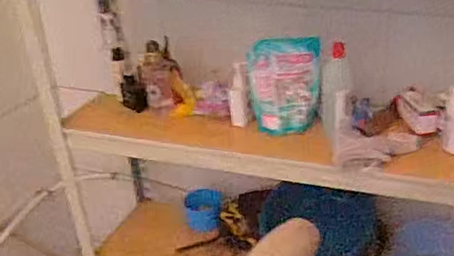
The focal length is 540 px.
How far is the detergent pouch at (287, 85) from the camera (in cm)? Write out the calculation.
Edge pixels: (283, 37), (283, 135)
True size ≈ 20.2 cm
Size in the image = 135 − 37 = 98 px
Distance from the camera = focal length × true size / size in the image = 540 × 20.2 / 98 = 111.3 cm
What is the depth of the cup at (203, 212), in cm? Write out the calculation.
Edge pixels: (203, 188), (203, 232)
True size ≈ 12.3 cm
Size in the image = 232 − 188 = 44 px
Distance from the camera = focal length × true size / size in the image = 540 × 12.3 / 44 = 151.0 cm
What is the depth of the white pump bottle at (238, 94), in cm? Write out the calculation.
Edge pixels: (236, 62), (240, 127)
True size ≈ 14.0 cm
Size in the image = √((240 − 236)² + (127 − 62)²) = 65 px
Distance from the camera = focal length × true size / size in the image = 540 × 14.0 / 65 = 116.3 cm
